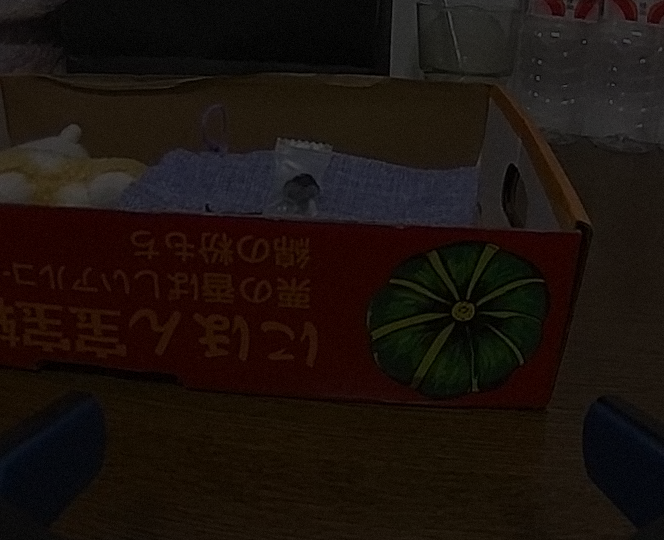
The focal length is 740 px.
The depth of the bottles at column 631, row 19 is 0.527 m.
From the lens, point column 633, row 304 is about 0.332 m away.
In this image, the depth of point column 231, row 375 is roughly 0.257 m.
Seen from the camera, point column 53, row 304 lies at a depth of 0.248 m.
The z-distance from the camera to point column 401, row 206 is 0.299 m.
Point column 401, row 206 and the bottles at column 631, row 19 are 0.354 m apart.
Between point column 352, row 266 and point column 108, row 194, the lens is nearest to point column 352, row 266.
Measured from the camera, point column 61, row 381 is 0.263 m away.
